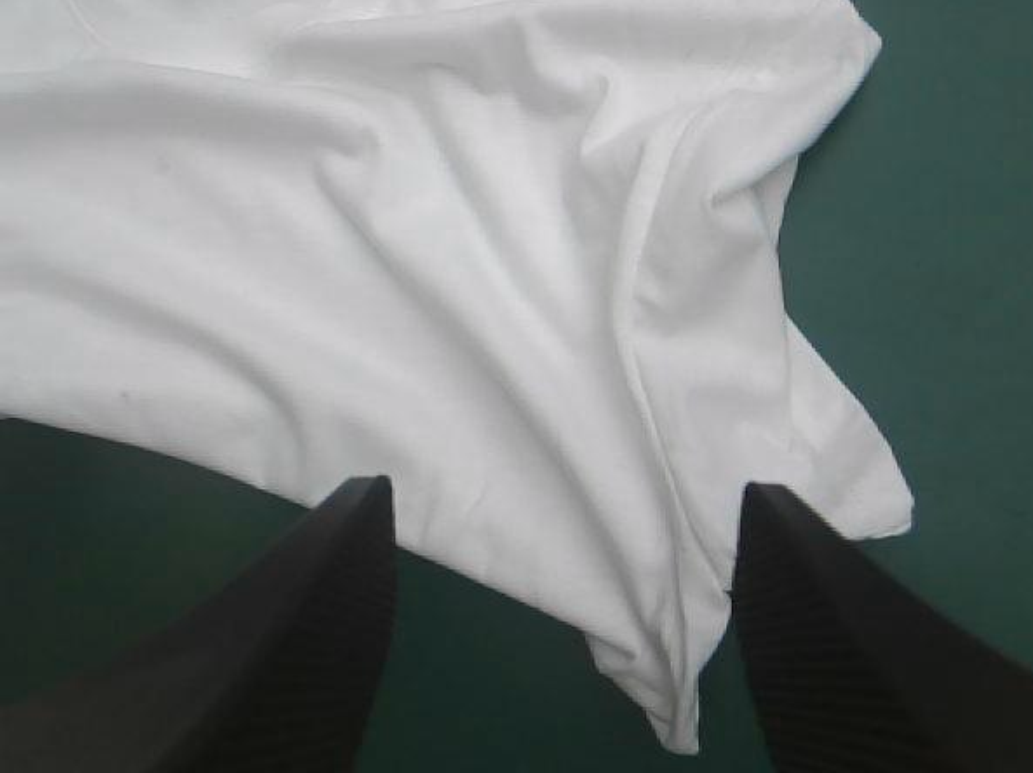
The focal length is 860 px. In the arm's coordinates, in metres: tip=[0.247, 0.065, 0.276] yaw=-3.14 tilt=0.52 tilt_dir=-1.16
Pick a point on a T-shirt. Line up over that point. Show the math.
T-shirt: at (434, 253)
Going straight down, the gripper lands at: (670, 466)
Error right in the image ≈ -0.091 m
Error up in the image ≈ 0.077 m
Image right, in the arm's axes = (cos(yaw), sin(yaw)) = (cos(-3.14), sin(-3.14)) = (-1.000, -0.002)
Image up, in the arm's axes = (-sin(yaw), cos(yaw)) = (0.002, -1.000)
Move = error right × image right + error up × image up = -0.091 × (-1.000, -0.002) + 0.077 × (0.002, -1.000) = (0.091, -0.077) m
Goal = tip + move = (0.247, 0.065) + (0.091, -0.077) = (0.338, -0.012) m
Distance to move = √(0.091² + (-0.077)²) = 0.119 m
Lined up already (within 0.02 m)? 0.119 ≥ 0.02, so no
